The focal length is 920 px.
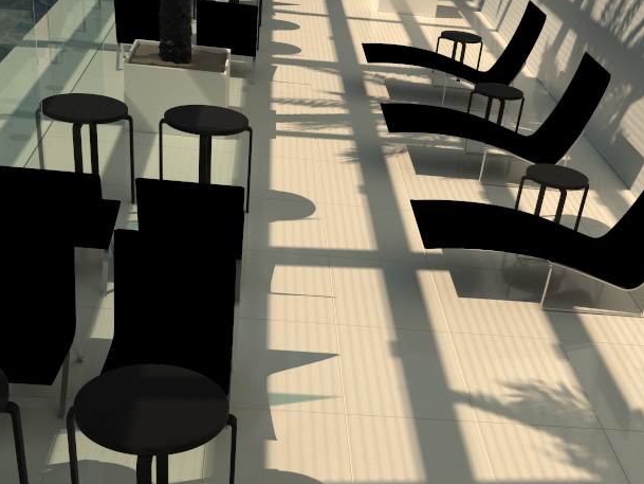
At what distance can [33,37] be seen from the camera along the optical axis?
6.89 meters

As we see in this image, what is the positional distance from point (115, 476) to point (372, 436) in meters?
1.51

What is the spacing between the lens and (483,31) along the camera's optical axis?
53.7ft

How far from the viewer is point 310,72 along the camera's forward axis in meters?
12.7

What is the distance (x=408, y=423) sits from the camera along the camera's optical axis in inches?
217

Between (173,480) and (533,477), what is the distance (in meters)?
2.04

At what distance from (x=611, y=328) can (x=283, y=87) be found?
6187 mm

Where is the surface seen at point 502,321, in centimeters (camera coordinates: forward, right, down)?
(688, 135, 58)

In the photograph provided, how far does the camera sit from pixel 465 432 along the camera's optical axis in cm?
548

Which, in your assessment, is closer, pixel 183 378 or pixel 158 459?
pixel 183 378

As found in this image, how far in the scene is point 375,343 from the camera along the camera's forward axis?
6.38 m

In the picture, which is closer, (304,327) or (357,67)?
(304,327)

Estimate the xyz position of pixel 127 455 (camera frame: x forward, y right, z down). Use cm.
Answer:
(496, -107, 115)

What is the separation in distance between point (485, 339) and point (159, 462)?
9.27 feet

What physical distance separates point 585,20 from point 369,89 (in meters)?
2.95

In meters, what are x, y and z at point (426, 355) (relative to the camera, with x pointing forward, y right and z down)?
(6.30, 0.72, 0.76)

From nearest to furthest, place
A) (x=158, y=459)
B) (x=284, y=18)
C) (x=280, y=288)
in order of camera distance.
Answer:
(x=158, y=459), (x=280, y=288), (x=284, y=18)

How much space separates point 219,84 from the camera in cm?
974

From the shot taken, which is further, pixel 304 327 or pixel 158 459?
pixel 304 327

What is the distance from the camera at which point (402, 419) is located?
555 centimetres

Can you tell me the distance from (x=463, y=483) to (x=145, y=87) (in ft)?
19.8

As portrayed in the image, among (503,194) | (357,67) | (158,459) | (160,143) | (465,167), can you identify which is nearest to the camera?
(158,459)

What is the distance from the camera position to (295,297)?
6.90 meters
